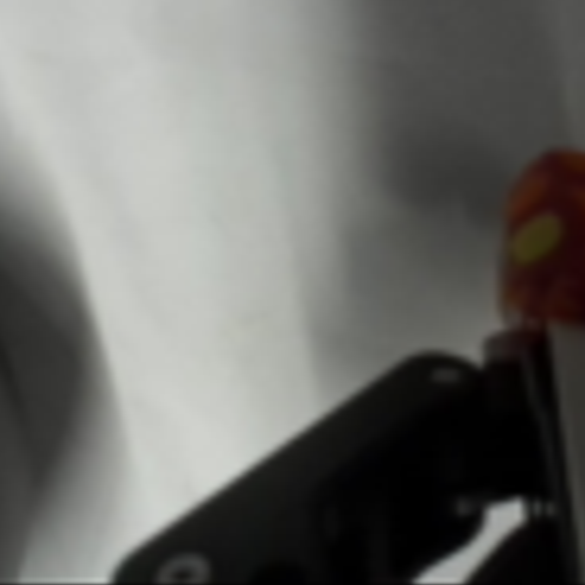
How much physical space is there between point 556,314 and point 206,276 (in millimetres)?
96

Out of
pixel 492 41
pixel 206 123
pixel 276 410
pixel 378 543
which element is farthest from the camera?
pixel 276 410

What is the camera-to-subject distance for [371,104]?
0.549 feet

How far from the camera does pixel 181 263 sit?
191 millimetres

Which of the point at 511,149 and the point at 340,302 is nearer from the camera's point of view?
the point at 511,149

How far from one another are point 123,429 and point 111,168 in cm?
6.7

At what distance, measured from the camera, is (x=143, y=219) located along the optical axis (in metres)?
0.188

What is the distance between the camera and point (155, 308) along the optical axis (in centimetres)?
19.7

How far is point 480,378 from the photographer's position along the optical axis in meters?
0.110

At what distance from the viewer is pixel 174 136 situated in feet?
0.589

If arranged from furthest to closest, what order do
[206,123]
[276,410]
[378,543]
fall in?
[276,410] → [206,123] → [378,543]

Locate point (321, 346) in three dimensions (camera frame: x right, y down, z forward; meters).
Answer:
(0.007, 0.013, 0.191)

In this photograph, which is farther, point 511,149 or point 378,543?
point 511,149

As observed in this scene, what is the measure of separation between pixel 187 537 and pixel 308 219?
0.335 feet

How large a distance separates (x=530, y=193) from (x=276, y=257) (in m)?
0.069

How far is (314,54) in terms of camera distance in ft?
0.544

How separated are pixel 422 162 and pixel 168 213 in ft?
0.199

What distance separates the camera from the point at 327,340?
0.625ft

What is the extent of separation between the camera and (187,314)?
0.195 m

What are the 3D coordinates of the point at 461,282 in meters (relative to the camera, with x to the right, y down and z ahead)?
(0.039, -0.002, 0.178)

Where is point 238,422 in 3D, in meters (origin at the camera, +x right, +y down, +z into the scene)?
(-0.012, 0.032, 0.204)

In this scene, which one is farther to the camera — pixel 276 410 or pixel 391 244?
pixel 276 410
